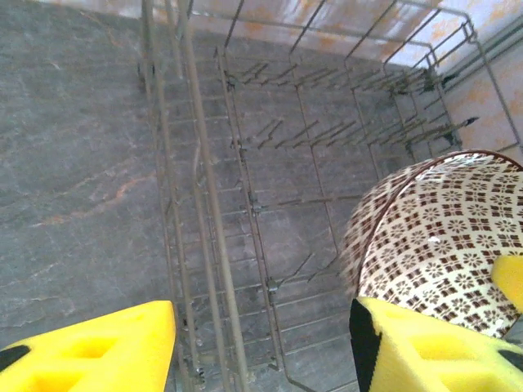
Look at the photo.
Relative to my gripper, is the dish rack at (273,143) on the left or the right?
right
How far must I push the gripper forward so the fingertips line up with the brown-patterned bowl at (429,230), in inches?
4.3
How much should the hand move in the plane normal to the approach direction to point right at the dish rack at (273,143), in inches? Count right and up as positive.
(0.7, -2.8)
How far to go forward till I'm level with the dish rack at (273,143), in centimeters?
41.5
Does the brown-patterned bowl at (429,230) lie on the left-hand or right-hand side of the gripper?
right
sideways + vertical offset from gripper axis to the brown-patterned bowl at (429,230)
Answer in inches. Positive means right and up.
(4.3, -1.5)
